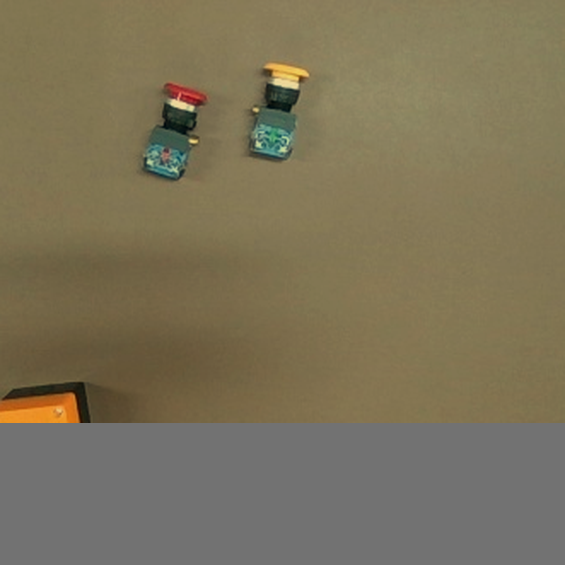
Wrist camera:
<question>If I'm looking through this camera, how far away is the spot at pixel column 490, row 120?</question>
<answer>~59.6 cm.</answer>
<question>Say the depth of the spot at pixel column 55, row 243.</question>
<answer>~59.7 cm.</answer>
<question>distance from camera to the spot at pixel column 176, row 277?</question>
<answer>~60.2 cm.</answer>
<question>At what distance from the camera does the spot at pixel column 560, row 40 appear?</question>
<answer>~59.1 cm.</answer>
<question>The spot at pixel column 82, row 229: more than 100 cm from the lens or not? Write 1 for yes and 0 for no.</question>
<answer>0</answer>
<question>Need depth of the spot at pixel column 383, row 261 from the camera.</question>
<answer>~60.6 cm.</answer>
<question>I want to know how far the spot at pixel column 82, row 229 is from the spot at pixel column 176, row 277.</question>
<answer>~9.6 cm.</answer>
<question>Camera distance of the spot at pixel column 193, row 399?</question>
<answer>~61.4 cm.</answer>
